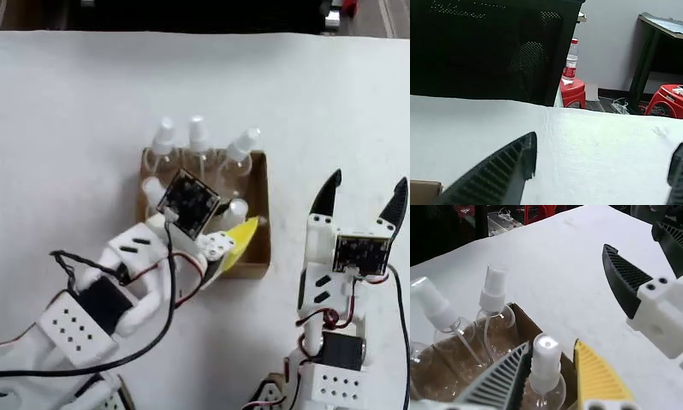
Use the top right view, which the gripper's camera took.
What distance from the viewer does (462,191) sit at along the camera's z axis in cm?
9.0

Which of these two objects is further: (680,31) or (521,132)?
(680,31)

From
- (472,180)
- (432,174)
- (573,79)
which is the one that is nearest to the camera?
(472,180)

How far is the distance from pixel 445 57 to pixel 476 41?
6.7 centimetres

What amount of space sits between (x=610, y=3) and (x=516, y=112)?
1798 millimetres

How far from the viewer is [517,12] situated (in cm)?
47.2

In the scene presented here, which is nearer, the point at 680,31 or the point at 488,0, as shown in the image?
the point at 488,0

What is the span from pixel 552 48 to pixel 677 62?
1.78 meters

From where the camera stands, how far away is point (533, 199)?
0.31 m

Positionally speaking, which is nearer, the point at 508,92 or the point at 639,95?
the point at 508,92

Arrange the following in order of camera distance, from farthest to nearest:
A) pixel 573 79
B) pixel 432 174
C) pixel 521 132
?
pixel 573 79, pixel 521 132, pixel 432 174

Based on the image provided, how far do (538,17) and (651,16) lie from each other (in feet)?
6.07

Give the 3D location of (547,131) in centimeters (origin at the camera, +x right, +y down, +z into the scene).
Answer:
(0.1, 4.3, 43.1)

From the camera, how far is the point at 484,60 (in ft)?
1.77

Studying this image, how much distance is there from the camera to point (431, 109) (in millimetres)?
439

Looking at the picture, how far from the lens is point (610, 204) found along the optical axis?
1.038 feet

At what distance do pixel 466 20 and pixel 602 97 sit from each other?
6.072ft

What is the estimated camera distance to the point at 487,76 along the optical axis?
0.57 metres

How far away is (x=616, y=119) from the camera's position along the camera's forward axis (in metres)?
0.50

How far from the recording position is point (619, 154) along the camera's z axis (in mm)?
405

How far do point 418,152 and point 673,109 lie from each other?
4.677 ft

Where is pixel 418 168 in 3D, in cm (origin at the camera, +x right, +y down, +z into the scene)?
(-14.1, 7.3, 32.5)

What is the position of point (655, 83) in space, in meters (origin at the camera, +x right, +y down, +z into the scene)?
(0.830, -0.141, 2.172)
